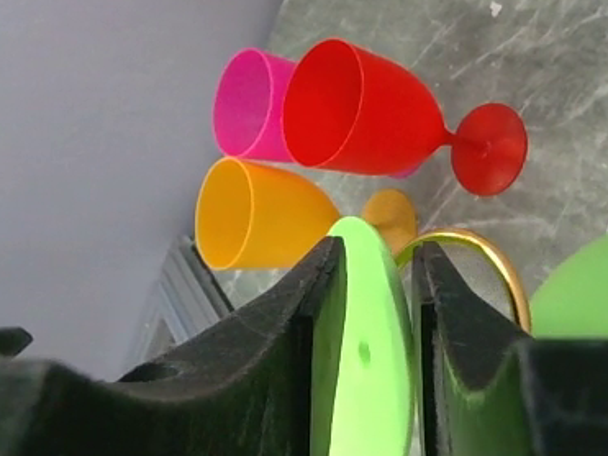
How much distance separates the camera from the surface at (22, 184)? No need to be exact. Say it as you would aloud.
thirty-one inches

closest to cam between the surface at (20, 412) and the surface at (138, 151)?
the surface at (20, 412)

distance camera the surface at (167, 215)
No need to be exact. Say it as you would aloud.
thirty-six inches

